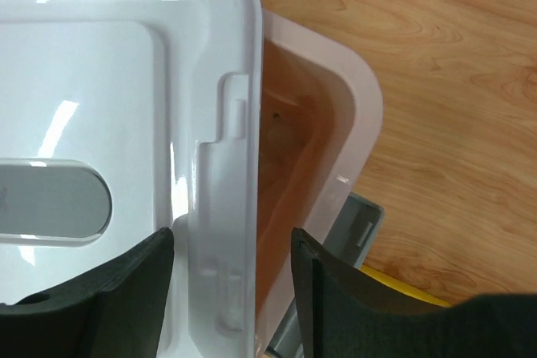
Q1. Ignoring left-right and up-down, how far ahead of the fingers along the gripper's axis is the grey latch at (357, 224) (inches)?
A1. 0.7 in

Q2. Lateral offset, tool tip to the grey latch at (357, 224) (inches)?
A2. 2.4 in to the right

